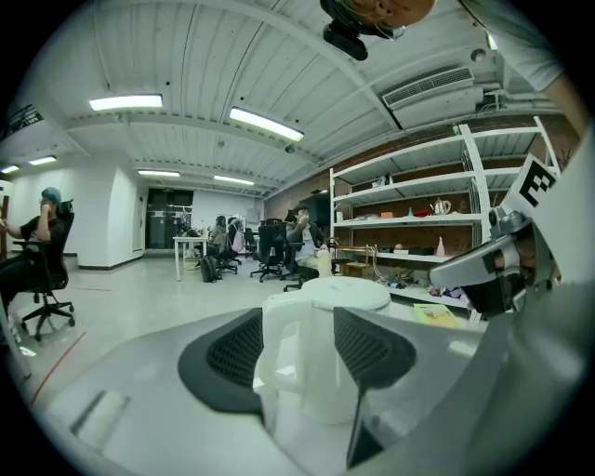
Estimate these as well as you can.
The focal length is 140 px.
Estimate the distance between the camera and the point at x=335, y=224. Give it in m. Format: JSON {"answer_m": 2.17}
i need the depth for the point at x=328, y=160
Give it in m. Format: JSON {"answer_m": 2.92}
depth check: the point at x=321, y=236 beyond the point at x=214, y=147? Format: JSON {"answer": false}
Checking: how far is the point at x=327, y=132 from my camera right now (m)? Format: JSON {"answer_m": 2.31}
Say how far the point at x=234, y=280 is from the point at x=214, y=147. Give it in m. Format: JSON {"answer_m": 2.99}
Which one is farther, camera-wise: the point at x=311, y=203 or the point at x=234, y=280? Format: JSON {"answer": "point at x=311, y=203"}
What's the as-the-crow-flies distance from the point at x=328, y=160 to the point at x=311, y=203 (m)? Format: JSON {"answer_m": 1.10}
